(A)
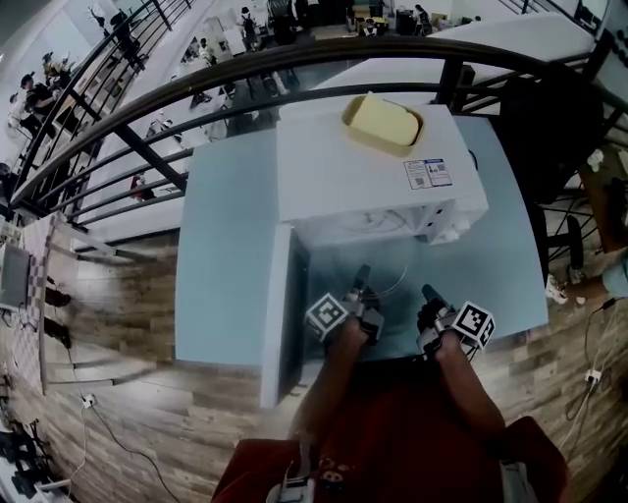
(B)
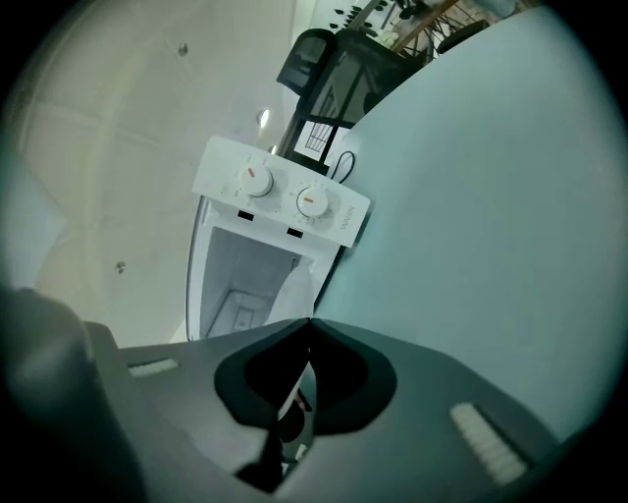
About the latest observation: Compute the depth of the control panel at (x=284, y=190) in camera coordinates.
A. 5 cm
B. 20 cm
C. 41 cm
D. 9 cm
B
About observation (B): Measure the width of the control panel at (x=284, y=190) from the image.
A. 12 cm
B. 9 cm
B
